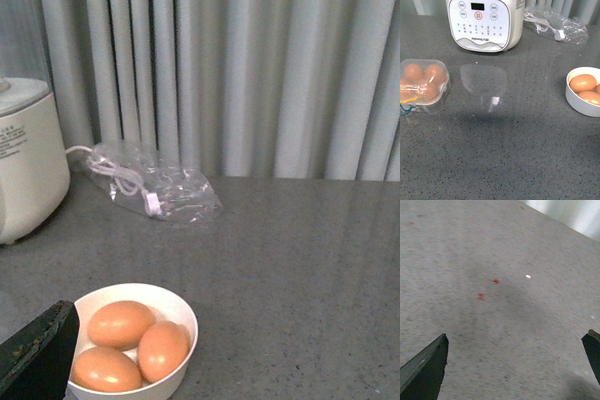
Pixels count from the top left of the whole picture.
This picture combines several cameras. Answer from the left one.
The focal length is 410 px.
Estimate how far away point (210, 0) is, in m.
0.601
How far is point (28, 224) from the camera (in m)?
0.511
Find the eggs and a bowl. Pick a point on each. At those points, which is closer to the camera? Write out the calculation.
Eggs: pixel (120, 322), depth ≈ 35.1 cm
Bowl: pixel (130, 399), depth ≈ 29.3 cm
Depths: 29.3 < 35.1
Closer to the camera: bowl
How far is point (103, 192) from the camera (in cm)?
67.0
